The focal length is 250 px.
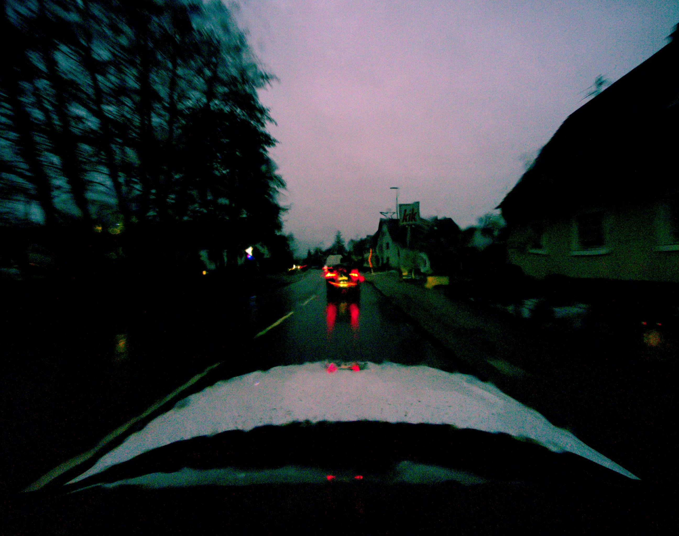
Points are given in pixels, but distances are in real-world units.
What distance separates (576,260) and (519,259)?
10.8 feet

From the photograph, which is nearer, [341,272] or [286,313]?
[286,313]

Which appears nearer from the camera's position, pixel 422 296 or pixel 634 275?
pixel 634 275

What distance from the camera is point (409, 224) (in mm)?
21600

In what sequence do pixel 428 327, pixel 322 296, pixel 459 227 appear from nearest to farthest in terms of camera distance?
pixel 428 327 < pixel 322 296 < pixel 459 227

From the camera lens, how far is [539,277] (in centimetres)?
1071

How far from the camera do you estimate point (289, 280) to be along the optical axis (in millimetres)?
26377

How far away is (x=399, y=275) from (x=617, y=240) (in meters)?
14.9

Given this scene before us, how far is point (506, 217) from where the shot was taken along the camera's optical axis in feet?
40.3

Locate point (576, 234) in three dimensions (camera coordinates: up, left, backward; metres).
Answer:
(1.10, -8.12, -8.89)

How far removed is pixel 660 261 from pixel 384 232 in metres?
47.2

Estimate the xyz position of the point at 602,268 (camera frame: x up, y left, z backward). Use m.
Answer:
(-0.07, -8.04, -7.92)

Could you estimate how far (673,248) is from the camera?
6.10 meters

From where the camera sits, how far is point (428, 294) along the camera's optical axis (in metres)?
11.4

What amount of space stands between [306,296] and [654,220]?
11678 millimetres

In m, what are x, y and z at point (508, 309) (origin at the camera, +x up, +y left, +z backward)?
(-1.20, -4.63, -7.18)

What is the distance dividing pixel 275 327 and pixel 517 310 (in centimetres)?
665

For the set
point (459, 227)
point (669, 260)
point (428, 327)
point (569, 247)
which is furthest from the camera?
point (459, 227)

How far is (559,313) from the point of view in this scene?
18.9 ft

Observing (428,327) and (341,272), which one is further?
(341,272)

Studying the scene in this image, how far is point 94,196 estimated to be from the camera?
6666 millimetres

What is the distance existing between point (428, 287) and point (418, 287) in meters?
0.92

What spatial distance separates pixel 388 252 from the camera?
51.2 m
